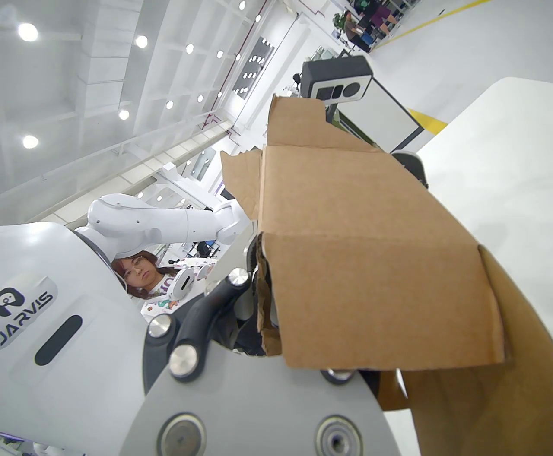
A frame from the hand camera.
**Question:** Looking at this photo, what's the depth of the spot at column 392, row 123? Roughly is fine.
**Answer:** 136 cm

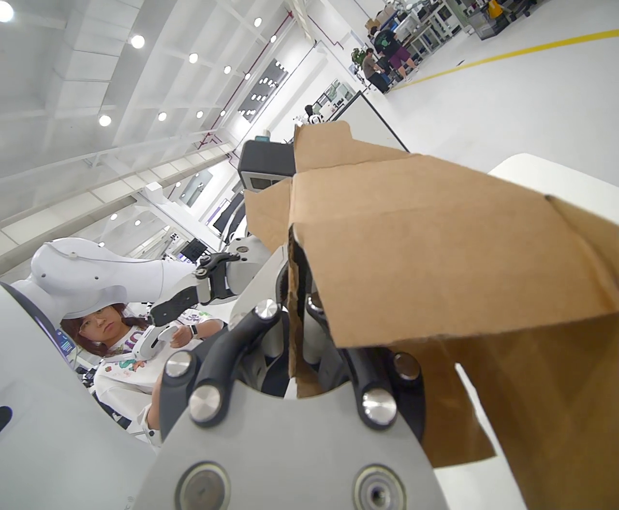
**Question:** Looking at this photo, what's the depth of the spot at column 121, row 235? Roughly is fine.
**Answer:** 527 cm

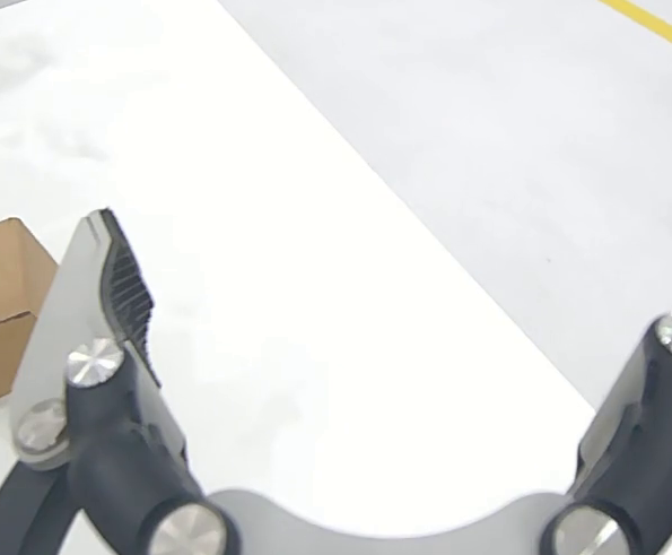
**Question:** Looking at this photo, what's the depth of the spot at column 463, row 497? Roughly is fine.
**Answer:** 37 cm

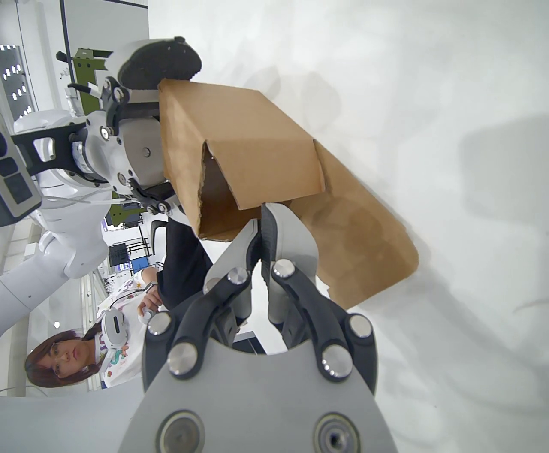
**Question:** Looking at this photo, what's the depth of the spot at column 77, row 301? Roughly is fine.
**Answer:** 456 cm

